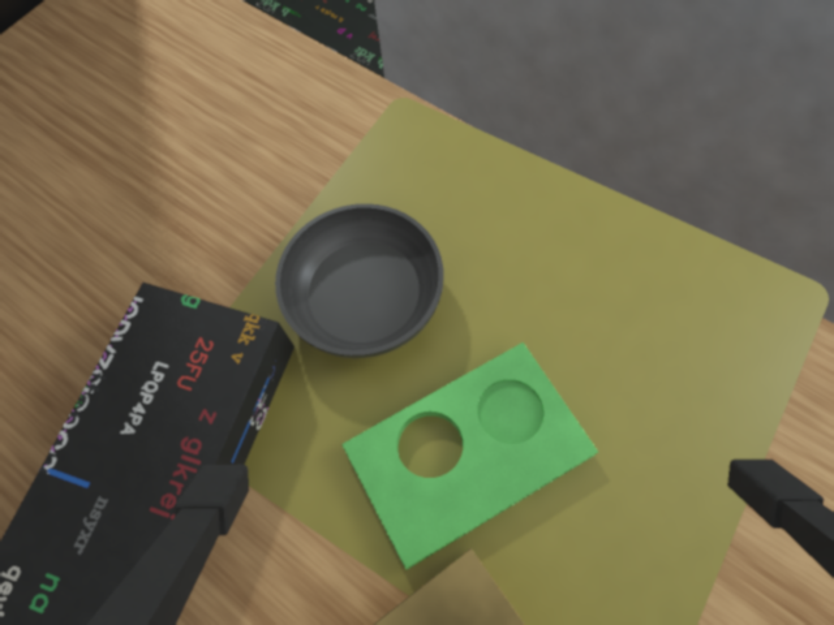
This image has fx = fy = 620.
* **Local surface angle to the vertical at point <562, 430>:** 90°
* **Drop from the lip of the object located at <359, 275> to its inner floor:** 2.1 centimeters
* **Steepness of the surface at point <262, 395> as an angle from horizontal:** 90°
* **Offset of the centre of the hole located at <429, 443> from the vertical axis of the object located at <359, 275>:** 10.6 centimeters
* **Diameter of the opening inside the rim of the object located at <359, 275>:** 9.5 centimeters
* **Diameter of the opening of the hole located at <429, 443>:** 3.7 centimeters
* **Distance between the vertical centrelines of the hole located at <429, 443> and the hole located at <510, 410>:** 4.9 centimeters
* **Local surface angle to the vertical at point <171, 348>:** 90°
